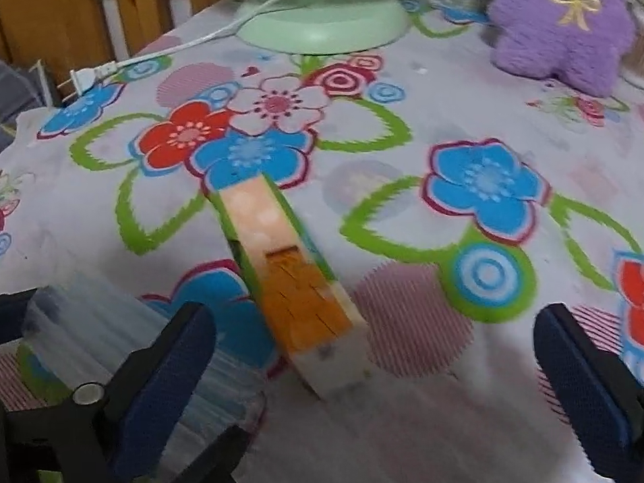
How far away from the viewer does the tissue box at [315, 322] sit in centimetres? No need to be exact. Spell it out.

eleven centimetres

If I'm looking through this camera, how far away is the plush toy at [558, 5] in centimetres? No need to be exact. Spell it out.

twenty-nine centimetres

